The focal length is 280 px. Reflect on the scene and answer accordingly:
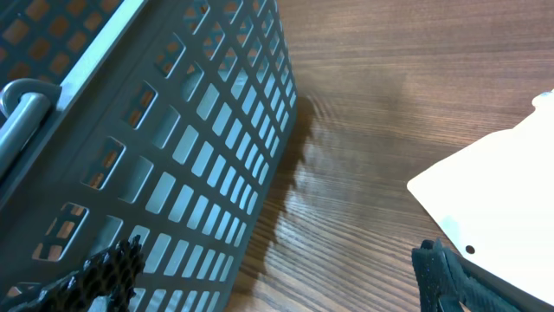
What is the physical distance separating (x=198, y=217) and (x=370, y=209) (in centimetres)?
19.2

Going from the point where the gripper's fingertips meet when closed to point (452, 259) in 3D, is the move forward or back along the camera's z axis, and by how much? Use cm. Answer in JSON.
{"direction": "back", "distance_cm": 1.8}

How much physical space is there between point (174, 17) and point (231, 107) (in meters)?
0.086

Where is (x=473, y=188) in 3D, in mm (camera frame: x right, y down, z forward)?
(187, 30, 266)

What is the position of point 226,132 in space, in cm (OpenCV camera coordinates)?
(-4.2, -2.1, 23.1)

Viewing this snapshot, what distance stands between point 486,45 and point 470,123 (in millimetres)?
122

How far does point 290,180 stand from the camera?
1.212ft

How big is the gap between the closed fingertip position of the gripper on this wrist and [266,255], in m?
0.254

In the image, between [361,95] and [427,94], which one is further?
[361,95]

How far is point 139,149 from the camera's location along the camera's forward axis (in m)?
0.154

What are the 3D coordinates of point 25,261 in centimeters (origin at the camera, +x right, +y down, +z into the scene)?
(-10.1, 4.2, 11.2)

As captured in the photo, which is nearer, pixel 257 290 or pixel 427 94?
pixel 257 290

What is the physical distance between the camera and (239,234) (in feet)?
0.980

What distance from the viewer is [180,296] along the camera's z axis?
22.1 centimetres

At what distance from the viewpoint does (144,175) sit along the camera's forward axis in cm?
16.3

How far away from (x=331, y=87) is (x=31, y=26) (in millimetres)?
357

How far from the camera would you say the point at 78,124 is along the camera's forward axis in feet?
0.377

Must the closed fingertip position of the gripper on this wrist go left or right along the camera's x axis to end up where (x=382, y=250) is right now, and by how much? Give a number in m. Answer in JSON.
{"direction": "right", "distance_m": 0.111}

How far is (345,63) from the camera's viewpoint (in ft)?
1.406

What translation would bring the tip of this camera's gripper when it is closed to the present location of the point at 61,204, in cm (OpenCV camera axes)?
(-9.0, -1.4, 2.1)

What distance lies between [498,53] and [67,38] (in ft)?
1.684

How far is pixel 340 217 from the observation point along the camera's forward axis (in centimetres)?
32.5

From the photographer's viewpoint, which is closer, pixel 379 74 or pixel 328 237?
pixel 328 237

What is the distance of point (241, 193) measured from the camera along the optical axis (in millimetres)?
281

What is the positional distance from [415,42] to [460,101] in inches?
4.69

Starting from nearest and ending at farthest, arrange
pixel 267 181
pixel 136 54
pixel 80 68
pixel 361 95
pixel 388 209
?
pixel 80 68, pixel 136 54, pixel 388 209, pixel 267 181, pixel 361 95

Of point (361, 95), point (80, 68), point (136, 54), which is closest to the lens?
point (80, 68)
